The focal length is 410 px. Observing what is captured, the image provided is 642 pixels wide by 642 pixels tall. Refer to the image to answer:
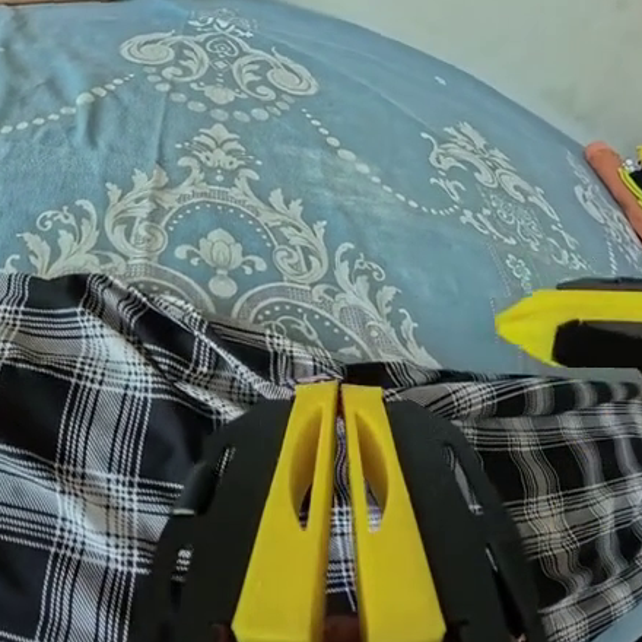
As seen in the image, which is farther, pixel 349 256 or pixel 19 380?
pixel 349 256

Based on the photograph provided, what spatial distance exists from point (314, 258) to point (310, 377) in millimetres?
144

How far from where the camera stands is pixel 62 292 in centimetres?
26.5

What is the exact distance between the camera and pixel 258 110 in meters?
0.509

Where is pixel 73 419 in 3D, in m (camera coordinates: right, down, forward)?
(-0.152, 0.053, 0.220)

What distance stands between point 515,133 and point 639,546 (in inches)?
34.50

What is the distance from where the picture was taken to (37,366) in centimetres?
22.3

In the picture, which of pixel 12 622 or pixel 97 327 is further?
pixel 97 327

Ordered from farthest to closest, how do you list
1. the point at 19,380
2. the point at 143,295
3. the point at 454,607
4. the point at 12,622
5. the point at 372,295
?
the point at 372,295, the point at 143,295, the point at 19,380, the point at 12,622, the point at 454,607

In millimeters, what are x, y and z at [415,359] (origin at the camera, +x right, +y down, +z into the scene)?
(87, 34, 370)

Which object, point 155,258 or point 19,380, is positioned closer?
point 19,380

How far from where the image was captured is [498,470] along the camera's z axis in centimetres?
32.0

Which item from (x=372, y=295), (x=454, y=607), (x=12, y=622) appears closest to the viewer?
(x=454, y=607)

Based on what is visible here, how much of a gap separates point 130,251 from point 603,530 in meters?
0.531

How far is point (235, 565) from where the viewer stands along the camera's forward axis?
2.56 inches

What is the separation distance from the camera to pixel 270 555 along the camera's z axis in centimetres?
6.7

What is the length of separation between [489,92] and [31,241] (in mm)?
1087

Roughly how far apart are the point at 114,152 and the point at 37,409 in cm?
28.8

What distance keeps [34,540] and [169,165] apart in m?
0.356

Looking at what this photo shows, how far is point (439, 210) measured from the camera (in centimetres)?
52.8

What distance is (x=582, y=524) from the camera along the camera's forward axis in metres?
0.322

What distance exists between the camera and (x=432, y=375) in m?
0.345

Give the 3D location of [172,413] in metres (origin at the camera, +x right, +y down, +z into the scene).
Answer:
(-0.093, 0.055, 0.243)
